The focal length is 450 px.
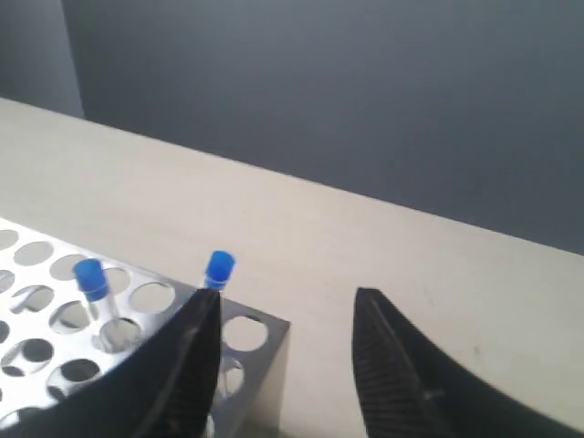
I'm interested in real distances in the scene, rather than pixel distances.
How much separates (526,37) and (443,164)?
21.2cm

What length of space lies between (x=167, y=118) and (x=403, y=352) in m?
0.965

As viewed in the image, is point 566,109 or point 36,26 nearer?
point 566,109

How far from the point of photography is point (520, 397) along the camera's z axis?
296 mm

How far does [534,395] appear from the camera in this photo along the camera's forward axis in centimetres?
29.8

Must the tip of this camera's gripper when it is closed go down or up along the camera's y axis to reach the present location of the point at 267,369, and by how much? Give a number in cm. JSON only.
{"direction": "down", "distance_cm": 4.2}

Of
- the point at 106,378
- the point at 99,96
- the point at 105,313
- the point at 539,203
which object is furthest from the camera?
the point at 99,96

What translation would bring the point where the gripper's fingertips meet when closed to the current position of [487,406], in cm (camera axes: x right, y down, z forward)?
(3.0, -0.1, -5.2)

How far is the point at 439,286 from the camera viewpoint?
38.7cm

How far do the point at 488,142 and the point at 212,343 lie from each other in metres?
0.661

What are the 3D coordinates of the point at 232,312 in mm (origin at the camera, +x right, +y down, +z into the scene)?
(-29, 56, 224)

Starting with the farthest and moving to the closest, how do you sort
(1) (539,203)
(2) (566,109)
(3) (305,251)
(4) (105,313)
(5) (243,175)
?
(1) (539,203) → (2) (566,109) → (5) (243,175) → (3) (305,251) → (4) (105,313)

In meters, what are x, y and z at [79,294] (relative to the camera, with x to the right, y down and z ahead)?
(-0.107, 0.048, 0.229)

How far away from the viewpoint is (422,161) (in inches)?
29.04

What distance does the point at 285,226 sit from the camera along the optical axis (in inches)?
17.58

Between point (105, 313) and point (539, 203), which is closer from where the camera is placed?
point (105, 313)

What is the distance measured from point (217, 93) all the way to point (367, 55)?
1.043ft

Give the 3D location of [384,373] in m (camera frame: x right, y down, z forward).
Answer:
(0.019, 0.035, 0.091)

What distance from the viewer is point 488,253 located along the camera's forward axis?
1.428ft

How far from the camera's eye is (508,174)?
0.680 meters

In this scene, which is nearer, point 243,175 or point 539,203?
point 243,175

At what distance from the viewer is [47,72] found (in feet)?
3.656

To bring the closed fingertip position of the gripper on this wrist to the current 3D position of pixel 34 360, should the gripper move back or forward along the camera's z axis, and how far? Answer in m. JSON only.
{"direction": "forward", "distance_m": 0.081}

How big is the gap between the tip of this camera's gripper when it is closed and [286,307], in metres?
0.236

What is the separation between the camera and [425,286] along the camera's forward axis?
0.385m

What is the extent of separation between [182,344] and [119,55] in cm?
100.7

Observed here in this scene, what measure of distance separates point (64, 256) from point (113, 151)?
33.6cm
